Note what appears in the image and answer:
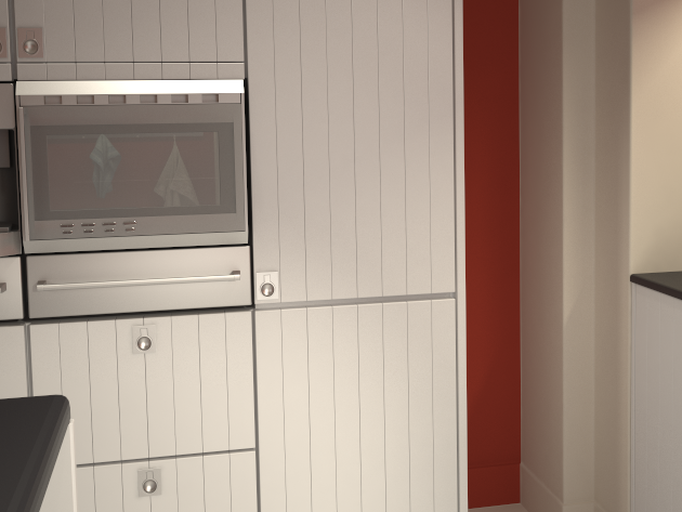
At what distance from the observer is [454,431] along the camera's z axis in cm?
301

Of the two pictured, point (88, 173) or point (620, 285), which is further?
point (620, 285)

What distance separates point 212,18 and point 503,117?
138 centimetres

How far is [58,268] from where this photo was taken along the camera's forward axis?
9.00 feet

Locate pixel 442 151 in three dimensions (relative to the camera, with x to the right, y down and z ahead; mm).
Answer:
(306, -318, 2880)

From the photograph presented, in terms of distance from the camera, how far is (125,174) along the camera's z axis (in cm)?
271

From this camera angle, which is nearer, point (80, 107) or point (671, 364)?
point (80, 107)

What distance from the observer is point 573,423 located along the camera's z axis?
3415 millimetres

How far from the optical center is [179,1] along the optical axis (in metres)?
2.69

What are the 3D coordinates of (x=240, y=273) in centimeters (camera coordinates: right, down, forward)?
(-29, 5, 283)

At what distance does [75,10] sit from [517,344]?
2105mm

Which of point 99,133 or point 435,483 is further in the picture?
point 435,483

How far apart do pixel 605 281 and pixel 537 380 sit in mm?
562

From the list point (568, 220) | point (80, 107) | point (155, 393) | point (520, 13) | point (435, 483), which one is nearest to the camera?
point (80, 107)

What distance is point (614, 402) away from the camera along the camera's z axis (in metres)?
3.25

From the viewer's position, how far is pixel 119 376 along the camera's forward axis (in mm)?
2812

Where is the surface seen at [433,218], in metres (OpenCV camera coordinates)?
(0.28, -0.12, 2.91)

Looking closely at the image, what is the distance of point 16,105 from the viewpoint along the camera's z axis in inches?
104

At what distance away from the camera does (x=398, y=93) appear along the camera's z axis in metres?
2.83

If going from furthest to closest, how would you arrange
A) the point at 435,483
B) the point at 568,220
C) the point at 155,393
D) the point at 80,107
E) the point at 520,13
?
1. the point at 520,13
2. the point at 568,220
3. the point at 435,483
4. the point at 155,393
5. the point at 80,107

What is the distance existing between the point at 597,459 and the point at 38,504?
2.44 metres

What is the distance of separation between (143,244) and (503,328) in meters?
1.61

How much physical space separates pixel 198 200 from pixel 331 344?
0.59 meters
